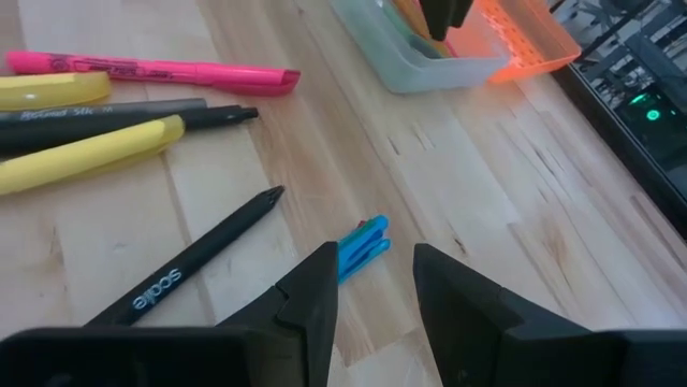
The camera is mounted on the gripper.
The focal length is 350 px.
1. In this image, is the blue pen less than 3 cm from the tips of the fingers? Return a boolean.
false
2. Please tell me how far I should go up or down in the gripper's frame to center on the black marker. Use centimeters. No need to be exact.
2 cm down
3. Is the gripper going to be short of the black marker even after moving 5.5 cm in the direction it points? Return a boolean.
false
4. Does aligning the hand with the black marker involve moving right? Return a boolean.
false
